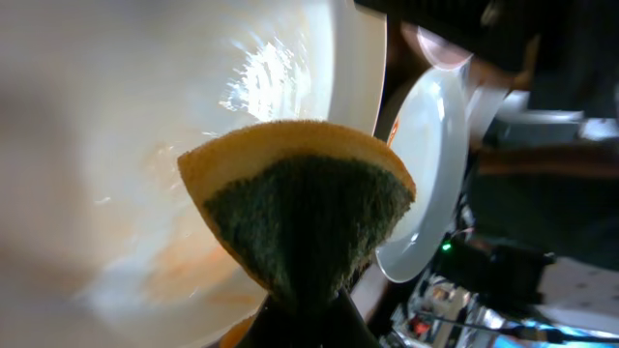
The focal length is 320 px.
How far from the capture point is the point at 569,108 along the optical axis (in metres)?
0.101

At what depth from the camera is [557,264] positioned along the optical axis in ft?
1.173

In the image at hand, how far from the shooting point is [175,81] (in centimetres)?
10.9

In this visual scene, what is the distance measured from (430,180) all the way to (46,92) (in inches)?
14.07

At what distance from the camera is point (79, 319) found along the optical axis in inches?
4.23

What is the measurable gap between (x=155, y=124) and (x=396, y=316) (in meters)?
0.400

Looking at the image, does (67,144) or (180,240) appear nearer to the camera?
(67,144)

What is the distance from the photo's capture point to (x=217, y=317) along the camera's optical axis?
160mm

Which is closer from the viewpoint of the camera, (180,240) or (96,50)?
(96,50)

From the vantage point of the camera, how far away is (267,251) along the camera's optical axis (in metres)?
0.064

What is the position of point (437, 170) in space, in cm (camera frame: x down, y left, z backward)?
(-0.5, -15.1, -37.3)

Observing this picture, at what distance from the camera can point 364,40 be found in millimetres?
190

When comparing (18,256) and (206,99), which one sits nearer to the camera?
(18,256)

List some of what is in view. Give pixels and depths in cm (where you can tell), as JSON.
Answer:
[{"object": "sponge", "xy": [300, 193]}, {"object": "plate", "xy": [135, 135], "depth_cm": 10.3}]

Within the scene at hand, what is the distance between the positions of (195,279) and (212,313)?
27mm

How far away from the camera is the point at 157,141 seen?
0.109 metres

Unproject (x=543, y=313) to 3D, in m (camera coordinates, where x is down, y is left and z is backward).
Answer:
(0.157, -0.262, -0.351)

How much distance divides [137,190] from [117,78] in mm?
37
